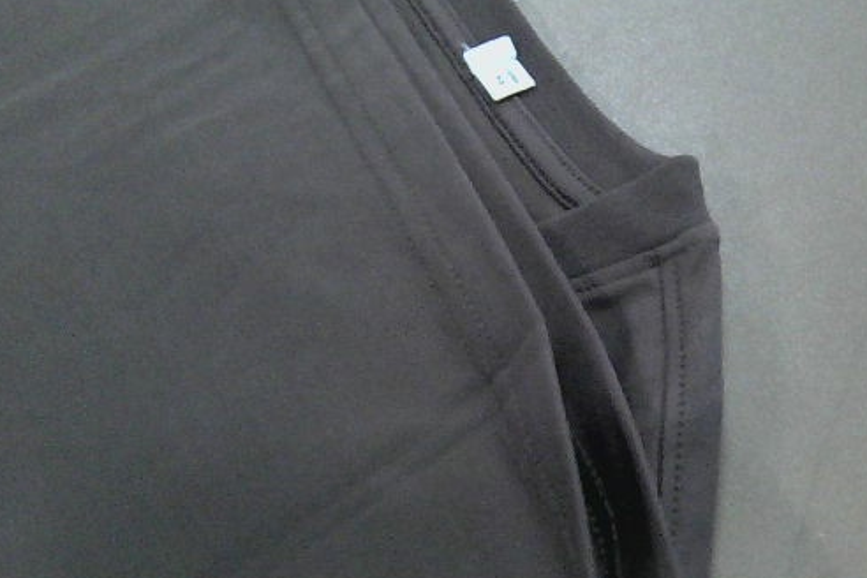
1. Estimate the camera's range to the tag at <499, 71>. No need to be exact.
Roughly 22 centimeters
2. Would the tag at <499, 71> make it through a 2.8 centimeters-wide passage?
Yes
